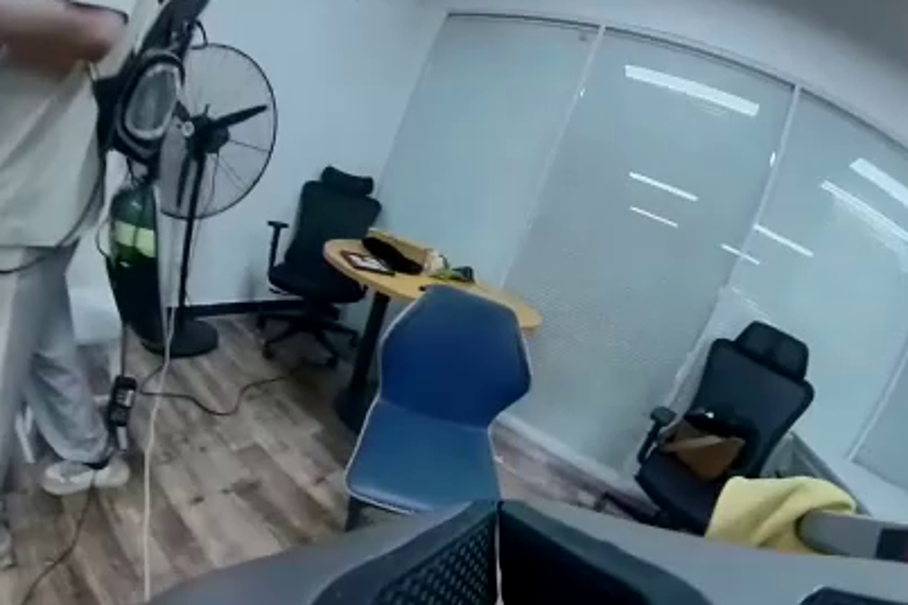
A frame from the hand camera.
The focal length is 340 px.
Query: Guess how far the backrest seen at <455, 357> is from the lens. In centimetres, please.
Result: 97.9 centimetres
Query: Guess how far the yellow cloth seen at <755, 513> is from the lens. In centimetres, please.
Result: 18.1 centimetres
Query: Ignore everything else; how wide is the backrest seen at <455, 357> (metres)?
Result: 0.430 metres
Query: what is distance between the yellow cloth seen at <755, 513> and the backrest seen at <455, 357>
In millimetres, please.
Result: 849 millimetres
